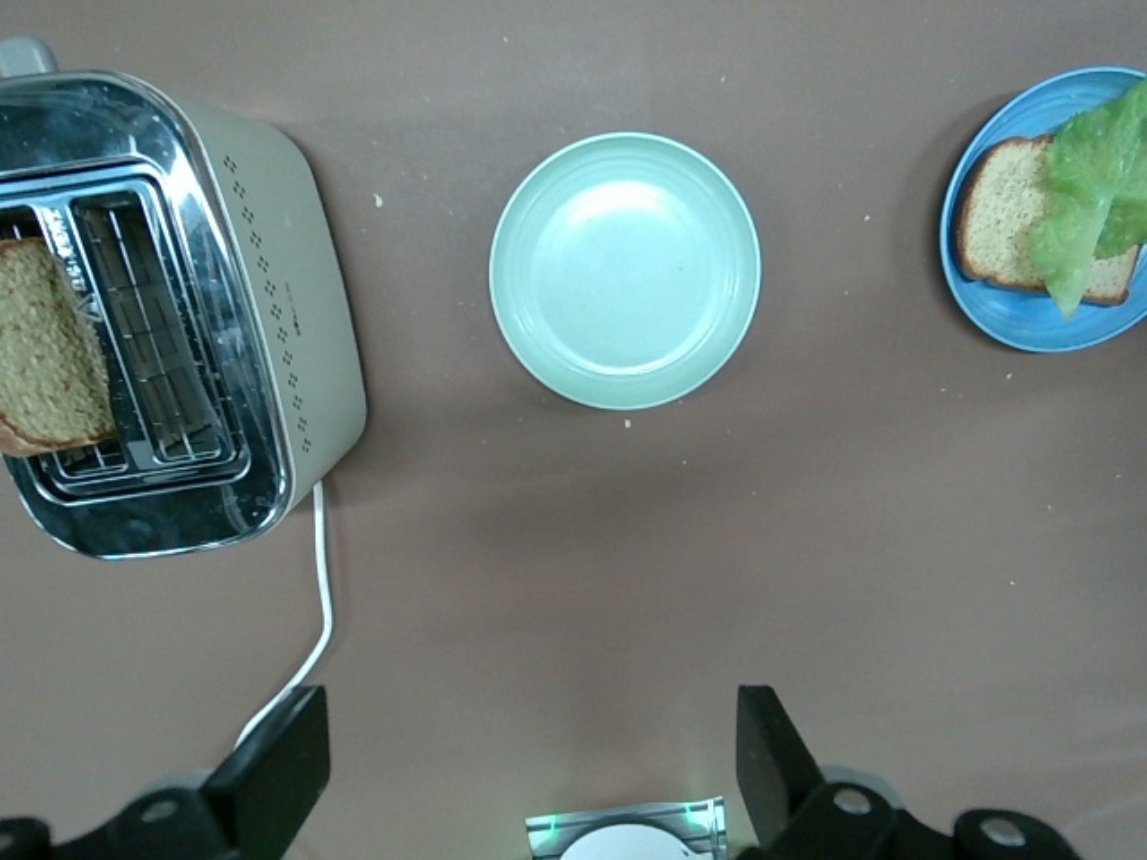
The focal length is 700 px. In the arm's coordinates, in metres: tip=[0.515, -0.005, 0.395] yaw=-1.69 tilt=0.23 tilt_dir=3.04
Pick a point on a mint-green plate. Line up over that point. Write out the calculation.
Mint-green plate: pixel (628, 249)
Going straight down, the gripper lands at: (562, 359)
Offset right in the image ~ 0.051 m
Offset up in the image ~ 0.081 m
Image right, in the arm's axes = (cos(yaw), sin(yaw)) = (cos(-1.69), sin(-1.69)) = (-0.119, -0.993)
Image up, in the arm's axes = (-sin(yaw), cos(yaw)) = (0.993, -0.119)
Move = offset right * image right + offset up * image up = 0.051 * (-0.119, -0.993) + 0.081 * (0.993, -0.119) = (0.074, -0.060) m
Target = tip + move = (0.515, -0.005) + (0.074, -0.060) = (0.589, -0.065) m
Distance to move = sqrt(0.074**2 + (-0.060)**2) = 0.095 m
Already lined up (within 0.02 m)? 0.095 >= 0.02, so no
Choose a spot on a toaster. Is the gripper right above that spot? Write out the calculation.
Toaster: pixel (176, 206)
Going straight down, the gripper lands at: (562, 359)
Offset right in the image ~ -0.184 m
Offset up in the image ~ 0.117 m
Image right, in the arm's axes = (cos(yaw), sin(yaw)) = (cos(-1.69), sin(-1.69)) = (-0.119, -0.993)
Image up, in the arm's axes = (-sin(yaw), cos(yaw)) = (0.993, -0.119)
Move = offset right * image right + offset up * image up = -0.184 * (-0.119, -0.993) + 0.117 * (0.993, -0.119) = (0.138, 0.169) m
Target = tip + move = (0.515, -0.005) + (0.138, 0.169) = (0.653, 0.164) m
Distance to move = sqrt(0.138**2 + 0.169**2) = 0.218 m
Lined up (within 0.02 m)? 0.218 >= 0.02, so no
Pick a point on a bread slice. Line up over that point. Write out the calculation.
Bread slice: pixel (54, 371)
Going straight down, the gripper lands at: (562, 359)
Offset right in the image ~ -0.259 m
Offset up in the image ~ 0.037 m
Image right, in the arm's axes = (cos(yaw), sin(yaw)) = (cos(-1.69), sin(-1.69)) = (-0.119, -0.993)
Image up, in the arm's axes = (-sin(yaw), cos(yaw)) = (0.993, -0.119)
Move = offset right * image right + offset up * image up = -0.259 * (-0.119, -0.993) + 0.037 * (0.993, -0.119) = (0.068, 0.253) m
Target = tip + move = (0.515, -0.005) + (0.068, 0.253) = (0.583, 0.248) m
Distance to move = sqrt(0.068**2 + 0.253**2) = 0.262 m
Already lined up (within 0.02 m)? 0.262 >= 0.02, so no
